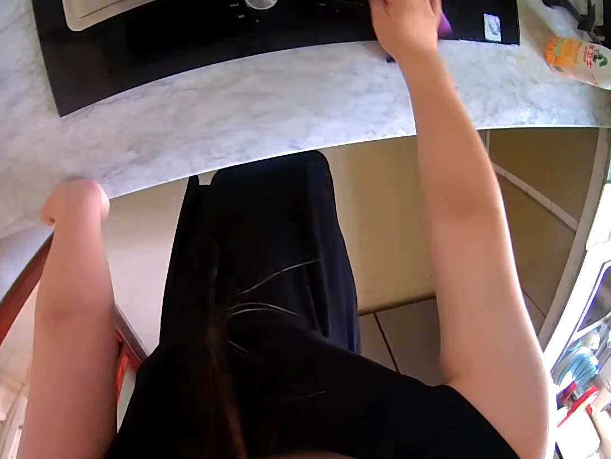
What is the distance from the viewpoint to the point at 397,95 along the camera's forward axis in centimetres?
46.3

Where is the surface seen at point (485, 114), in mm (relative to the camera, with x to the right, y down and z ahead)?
(298, -196, 488)

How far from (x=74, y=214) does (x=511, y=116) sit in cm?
68.3

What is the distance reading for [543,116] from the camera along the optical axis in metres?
0.507

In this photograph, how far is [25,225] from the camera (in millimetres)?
454

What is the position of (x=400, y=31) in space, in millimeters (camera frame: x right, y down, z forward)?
(114, -236, 343)

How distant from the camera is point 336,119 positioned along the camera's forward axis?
465 millimetres

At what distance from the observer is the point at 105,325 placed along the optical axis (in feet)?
0.910

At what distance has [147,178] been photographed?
17.92 inches

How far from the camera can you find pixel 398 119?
478mm

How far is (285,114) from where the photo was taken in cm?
45.0

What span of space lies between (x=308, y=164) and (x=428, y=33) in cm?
55.2

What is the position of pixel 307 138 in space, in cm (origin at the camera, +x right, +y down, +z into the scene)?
(0.4, -12.7, 46.9)

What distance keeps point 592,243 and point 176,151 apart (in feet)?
3.353

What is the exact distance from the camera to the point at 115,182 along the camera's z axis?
44.9 cm
